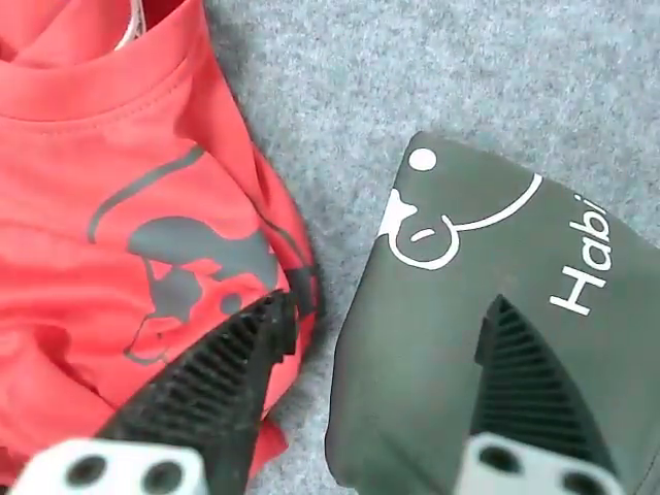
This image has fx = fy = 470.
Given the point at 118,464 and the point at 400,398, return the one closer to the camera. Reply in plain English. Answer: In the comparison between the point at 118,464 and the point at 400,398, the closer to the camera is the point at 118,464.
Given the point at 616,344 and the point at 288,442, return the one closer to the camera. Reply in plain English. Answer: In the comparison between the point at 616,344 and the point at 288,442, the closer to the camera is the point at 616,344.
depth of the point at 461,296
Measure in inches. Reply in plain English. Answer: From where the picture was taken, the point at 461,296 is about 7.6 inches away.
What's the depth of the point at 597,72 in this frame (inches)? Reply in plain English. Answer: The camera sees the point at 597,72 at a depth of 8.6 inches.
